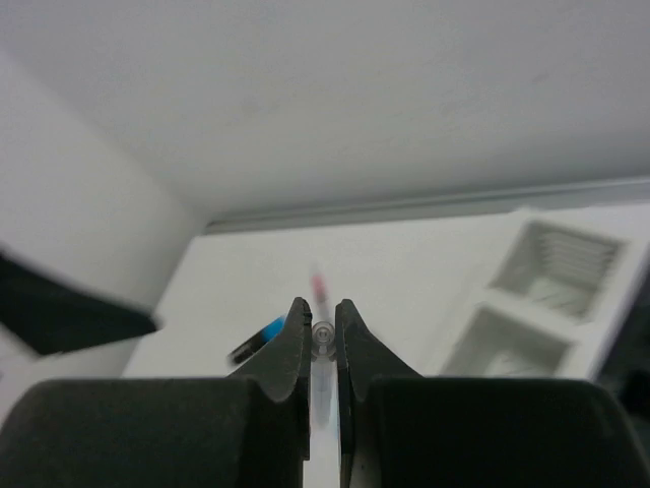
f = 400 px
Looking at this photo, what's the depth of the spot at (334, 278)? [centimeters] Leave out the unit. 60.2
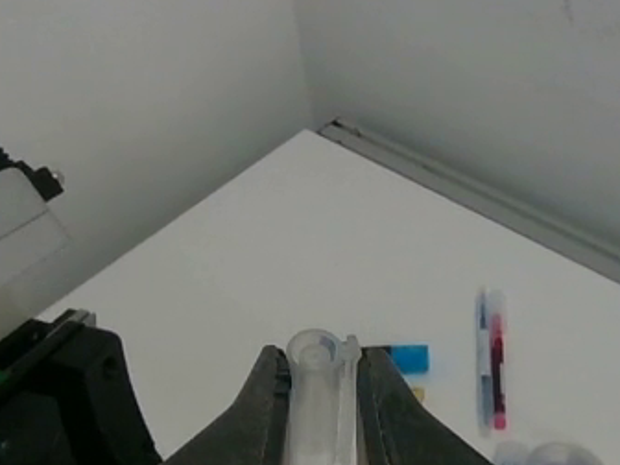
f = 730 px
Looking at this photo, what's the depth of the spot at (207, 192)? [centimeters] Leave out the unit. 96.1
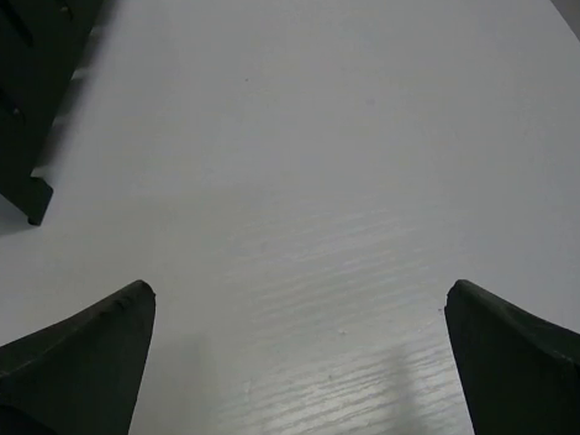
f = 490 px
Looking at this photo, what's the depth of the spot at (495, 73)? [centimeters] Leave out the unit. 25.6
